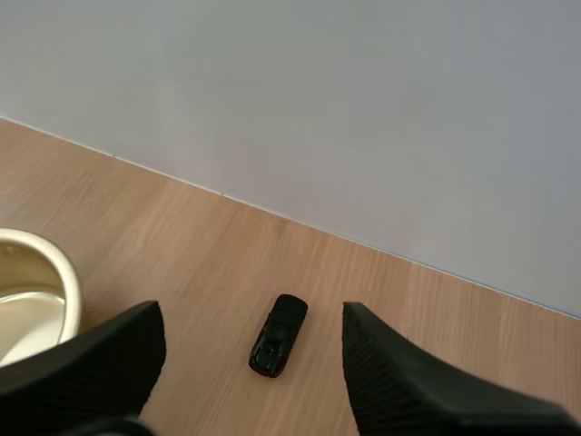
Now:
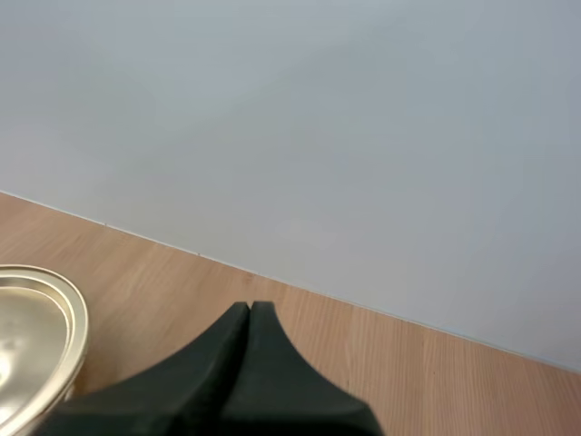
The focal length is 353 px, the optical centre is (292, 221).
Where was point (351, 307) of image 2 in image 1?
[409, 264]
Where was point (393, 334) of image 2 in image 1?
[461, 301]
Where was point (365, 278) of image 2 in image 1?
[431, 233]
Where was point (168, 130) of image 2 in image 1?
[161, 30]
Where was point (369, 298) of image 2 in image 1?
[434, 255]
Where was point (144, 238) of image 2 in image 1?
[158, 173]
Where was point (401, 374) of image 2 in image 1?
[470, 354]
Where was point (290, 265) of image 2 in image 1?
[332, 212]
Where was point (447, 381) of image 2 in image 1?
[529, 365]
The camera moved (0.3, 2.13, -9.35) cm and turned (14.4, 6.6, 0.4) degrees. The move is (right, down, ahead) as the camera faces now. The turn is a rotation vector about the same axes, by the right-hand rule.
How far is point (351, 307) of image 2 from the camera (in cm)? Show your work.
Same point in image 1: (409, 264)
Lens distortion: small
Corrected for the turn = (409, 264) rotated by (-14.4, -6.6, -0.4) degrees = (372, 355)
Disparity in y = 355 - 307 = 48 px
Pixels from centre = 355 - 221 = 134 px
Depth = (focal length * move down - pixels from centre * move ahead) / disparity = (353 * 2.13 - 134 * (-9.35)) / 48 = (751.89 - (-1252.9)) / 48 = 2004.79 / 48 = 41.8 cm
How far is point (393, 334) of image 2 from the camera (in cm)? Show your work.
Same point in image 1: (461, 301)
Lens distortion: small
Corrected for the turn = (461, 301) rotated by (-14.4, -6.6, -0.4) degrees = (427, 394)
Disparity in y = 394 - 334 = 60 px
Pixels from centre = 394 - 221 = 173 px
Depth = (focal length * move down - pixels from centre * move ahead) / disparity = (353 * 2.13 - 173 * (-9.35)) / 60 = (751.89 - (-1617.55)) / 60 = 2369.44 / 60 = 39.5 cm
